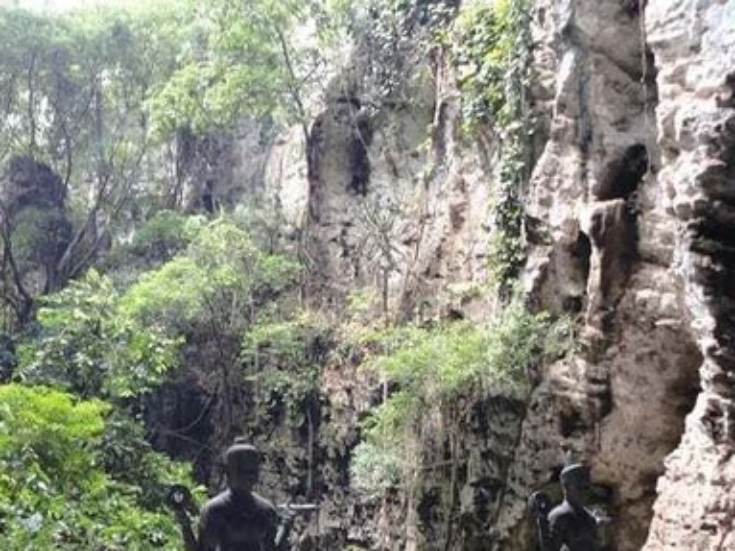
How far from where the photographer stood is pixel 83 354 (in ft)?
49.7

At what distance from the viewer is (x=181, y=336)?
15.6 metres

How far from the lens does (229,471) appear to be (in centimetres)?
473

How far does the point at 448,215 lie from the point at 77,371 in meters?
6.29

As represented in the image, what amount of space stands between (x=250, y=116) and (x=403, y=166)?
472 cm

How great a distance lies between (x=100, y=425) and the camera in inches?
417

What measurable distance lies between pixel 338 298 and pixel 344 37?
4.35m

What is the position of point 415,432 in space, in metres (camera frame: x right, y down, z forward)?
(0.55, 1.87, 12.10)

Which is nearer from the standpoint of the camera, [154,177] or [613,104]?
[613,104]

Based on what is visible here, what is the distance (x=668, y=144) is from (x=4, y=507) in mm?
5868

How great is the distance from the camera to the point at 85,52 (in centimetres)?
1993

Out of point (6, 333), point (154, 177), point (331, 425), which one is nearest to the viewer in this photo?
point (331, 425)

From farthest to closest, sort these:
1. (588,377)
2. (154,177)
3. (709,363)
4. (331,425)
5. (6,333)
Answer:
(154,177)
(6,333)
(331,425)
(588,377)
(709,363)

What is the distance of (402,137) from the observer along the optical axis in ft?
52.7

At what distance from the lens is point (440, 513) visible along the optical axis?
11695mm

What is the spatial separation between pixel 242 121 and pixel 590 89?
12368 mm

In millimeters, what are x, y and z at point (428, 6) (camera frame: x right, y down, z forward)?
(874, -3935, 14967)

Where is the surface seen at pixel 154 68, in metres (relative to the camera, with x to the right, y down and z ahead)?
(-4.42, -4.29, 20.57)

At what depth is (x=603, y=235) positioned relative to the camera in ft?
31.3

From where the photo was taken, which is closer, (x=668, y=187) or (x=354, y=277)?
(x=668, y=187)

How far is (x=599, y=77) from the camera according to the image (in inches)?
392

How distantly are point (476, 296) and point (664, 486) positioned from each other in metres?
4.08

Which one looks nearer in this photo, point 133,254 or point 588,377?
point 588,377
